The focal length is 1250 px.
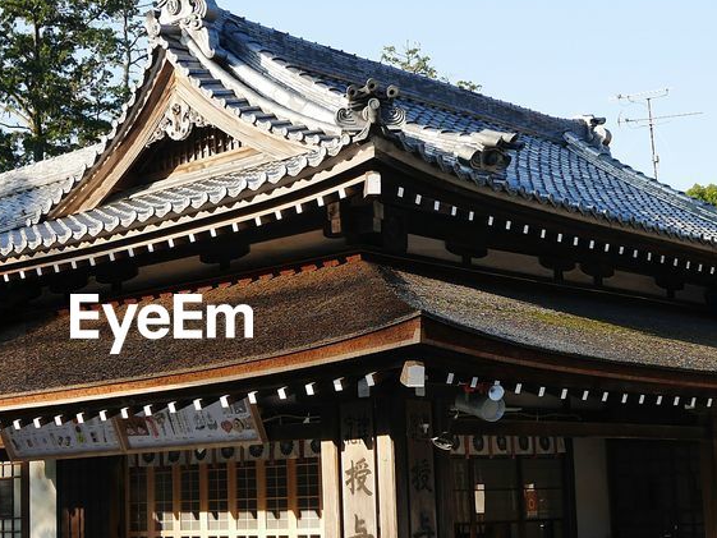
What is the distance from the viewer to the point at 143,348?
11138mm

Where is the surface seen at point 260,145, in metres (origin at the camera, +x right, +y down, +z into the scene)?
(-1.01, -1.26, 12.74)

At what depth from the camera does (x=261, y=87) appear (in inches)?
527

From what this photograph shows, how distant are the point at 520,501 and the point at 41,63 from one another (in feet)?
98.2

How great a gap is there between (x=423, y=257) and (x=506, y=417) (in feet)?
5.70

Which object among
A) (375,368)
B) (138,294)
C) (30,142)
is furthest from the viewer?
(30,142)

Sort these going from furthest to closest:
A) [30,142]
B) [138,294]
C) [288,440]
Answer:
[30,142], [138,294], [288,440]

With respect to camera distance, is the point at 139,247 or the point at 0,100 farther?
the point at 0,100

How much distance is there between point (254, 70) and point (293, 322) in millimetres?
4759

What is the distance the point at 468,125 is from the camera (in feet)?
54.9

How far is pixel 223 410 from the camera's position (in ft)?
34.3

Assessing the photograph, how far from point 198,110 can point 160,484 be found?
3.99 metres

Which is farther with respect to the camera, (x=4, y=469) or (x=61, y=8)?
(x=61, y=8)

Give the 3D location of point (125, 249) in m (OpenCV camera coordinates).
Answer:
(-2.27, -0.19, 12.05)

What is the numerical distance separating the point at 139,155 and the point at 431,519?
237 inches

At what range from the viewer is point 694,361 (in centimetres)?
1142

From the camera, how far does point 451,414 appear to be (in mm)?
9907

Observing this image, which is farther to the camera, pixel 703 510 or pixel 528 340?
pixel 703 510

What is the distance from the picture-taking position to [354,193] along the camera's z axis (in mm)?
10288

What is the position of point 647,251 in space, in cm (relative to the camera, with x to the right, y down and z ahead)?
(295, -18, 1308)

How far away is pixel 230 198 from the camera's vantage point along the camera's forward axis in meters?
10.8

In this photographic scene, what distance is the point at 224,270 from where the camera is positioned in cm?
1223

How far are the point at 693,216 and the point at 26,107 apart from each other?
28.0 metres
